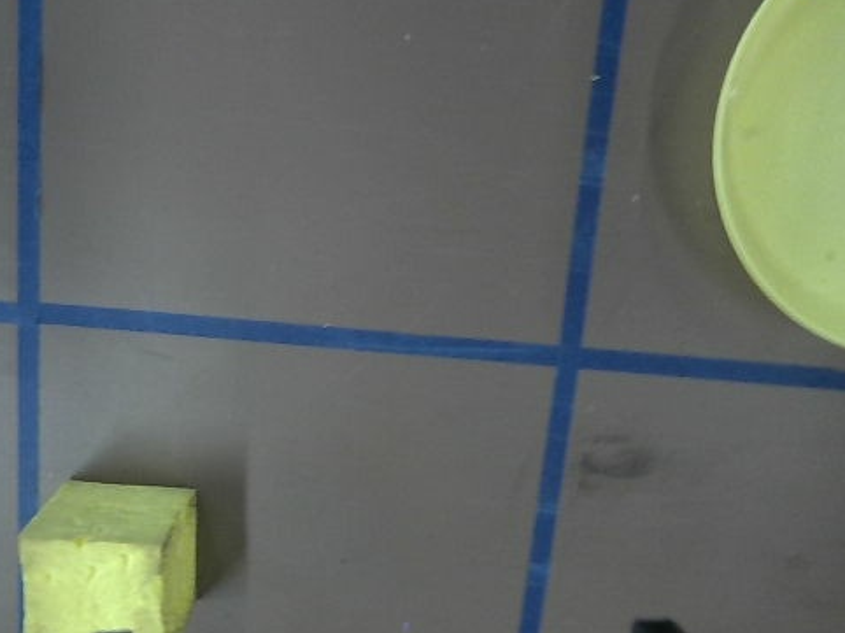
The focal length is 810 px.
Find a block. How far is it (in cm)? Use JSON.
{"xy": [107, 553], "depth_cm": 32.7}
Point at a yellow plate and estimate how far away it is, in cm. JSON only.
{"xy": [793, 132], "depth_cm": 33.4}
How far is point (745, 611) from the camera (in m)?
0.383
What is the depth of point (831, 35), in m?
0.325
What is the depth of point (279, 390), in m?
0.371
